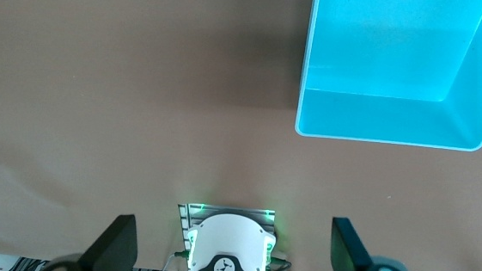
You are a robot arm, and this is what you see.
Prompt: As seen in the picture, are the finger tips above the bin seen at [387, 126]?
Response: no

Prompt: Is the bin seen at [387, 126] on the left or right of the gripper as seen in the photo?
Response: right

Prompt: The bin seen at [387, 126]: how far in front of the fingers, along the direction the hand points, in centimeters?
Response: ~27.9 cm

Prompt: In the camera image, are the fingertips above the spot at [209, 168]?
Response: no

